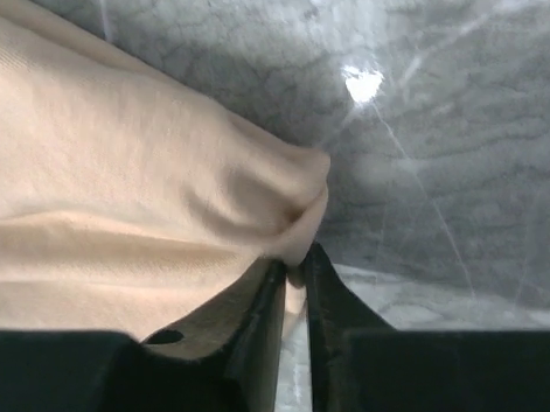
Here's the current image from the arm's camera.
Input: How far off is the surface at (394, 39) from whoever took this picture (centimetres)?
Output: around 10.2cm
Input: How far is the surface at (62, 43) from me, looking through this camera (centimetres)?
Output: around 14.5cm
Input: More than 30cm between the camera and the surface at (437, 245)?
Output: no
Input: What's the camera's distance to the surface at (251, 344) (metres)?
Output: around 0.097m
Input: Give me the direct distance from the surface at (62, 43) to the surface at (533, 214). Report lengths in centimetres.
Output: around 14.4cm
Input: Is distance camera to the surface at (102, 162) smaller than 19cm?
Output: yes
